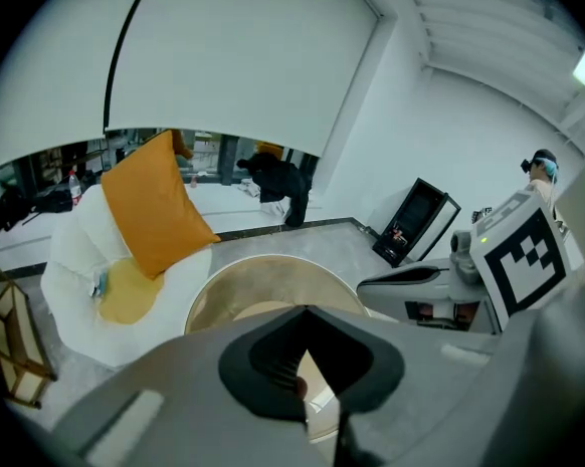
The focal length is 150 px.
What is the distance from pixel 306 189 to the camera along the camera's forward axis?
1.332 meters

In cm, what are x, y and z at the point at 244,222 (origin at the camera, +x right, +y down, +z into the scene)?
(-39.3, -9.0, 122.4)

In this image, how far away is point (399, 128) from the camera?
1504mm

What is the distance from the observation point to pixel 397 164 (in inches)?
66.99

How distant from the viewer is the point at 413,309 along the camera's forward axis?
9.6cm

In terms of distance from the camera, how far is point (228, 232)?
118.7 centimetres

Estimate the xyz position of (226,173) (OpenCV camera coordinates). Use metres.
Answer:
(-0.523, -0.472, 1.105)

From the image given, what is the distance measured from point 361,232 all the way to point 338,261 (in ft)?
3.349

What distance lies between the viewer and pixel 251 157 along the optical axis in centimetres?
152.8

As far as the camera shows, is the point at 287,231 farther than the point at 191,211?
Yes

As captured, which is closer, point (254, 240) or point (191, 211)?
point (191, 211)

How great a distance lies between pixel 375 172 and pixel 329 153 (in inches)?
36.37

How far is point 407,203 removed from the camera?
1533 millimetres

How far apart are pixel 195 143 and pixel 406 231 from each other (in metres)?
2.975

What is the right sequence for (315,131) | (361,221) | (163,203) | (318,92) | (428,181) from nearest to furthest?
(163,203) < (318,92) < (315,131) < (428,181) < (361,221)

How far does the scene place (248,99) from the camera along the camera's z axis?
79.4 centimetres

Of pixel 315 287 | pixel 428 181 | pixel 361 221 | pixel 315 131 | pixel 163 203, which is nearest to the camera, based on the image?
pixel 163 203

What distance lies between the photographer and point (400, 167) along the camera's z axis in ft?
5.522

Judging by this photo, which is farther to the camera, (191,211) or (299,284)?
(299,284)

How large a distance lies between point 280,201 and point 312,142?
0.669 meters

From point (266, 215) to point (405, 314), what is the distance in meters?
1.273

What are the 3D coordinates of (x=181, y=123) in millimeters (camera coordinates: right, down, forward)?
(-678, -655, 680)

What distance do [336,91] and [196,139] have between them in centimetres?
175.1
